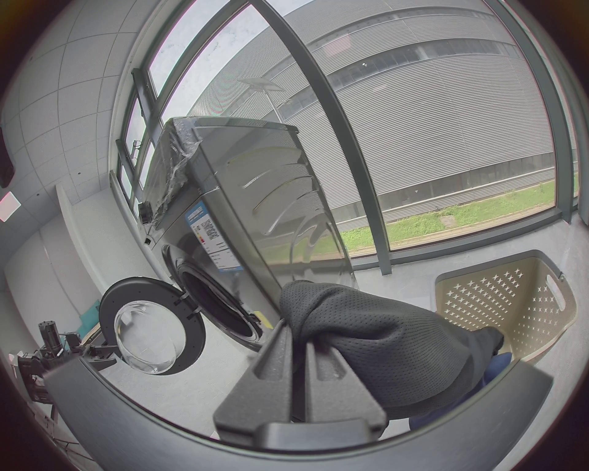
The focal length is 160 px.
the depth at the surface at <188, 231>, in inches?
Depth: 9.3 inches.

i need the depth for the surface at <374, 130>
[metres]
Roughly 0.664 metres.

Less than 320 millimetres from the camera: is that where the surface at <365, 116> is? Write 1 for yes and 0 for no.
0

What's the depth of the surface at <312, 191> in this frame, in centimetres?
I'd estimate 43.7 centimetres.

